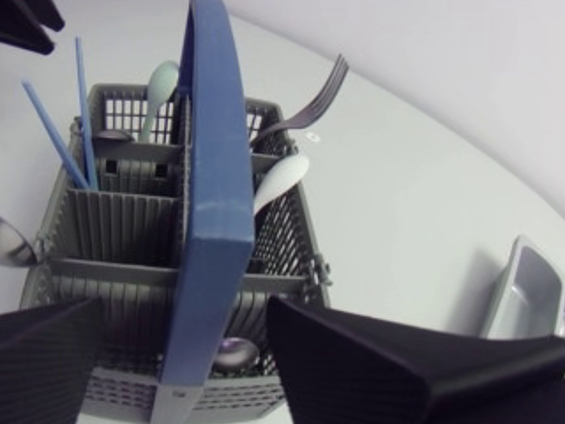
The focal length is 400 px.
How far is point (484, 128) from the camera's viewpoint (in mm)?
656

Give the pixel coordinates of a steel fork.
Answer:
[315,115]

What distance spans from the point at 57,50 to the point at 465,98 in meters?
0.688

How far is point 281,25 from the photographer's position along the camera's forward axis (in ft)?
2.431

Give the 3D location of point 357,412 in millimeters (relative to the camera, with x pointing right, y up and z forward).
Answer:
(16, -39, 71)

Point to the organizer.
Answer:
(542, 318)

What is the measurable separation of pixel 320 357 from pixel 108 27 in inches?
27.17

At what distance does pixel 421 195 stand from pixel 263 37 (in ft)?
1.393

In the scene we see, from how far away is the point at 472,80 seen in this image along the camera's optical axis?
623 mm

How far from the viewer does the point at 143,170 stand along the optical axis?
10.99 inches

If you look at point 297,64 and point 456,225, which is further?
point 297,64

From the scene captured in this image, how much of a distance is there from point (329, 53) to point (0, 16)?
1.964ft

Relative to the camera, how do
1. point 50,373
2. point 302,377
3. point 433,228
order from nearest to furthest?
1. point 50,373
2. point 302,377
3. point 433,228

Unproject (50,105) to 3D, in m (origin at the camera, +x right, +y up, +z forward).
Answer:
(-0.279, 0.133, 0.419)

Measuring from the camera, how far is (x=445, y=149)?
61.4cm

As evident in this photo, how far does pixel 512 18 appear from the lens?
1.724 ft

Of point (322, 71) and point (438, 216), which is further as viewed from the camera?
point (322, 71)

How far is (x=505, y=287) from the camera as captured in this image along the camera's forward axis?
0.354m

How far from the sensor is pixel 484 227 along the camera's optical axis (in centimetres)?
50.5
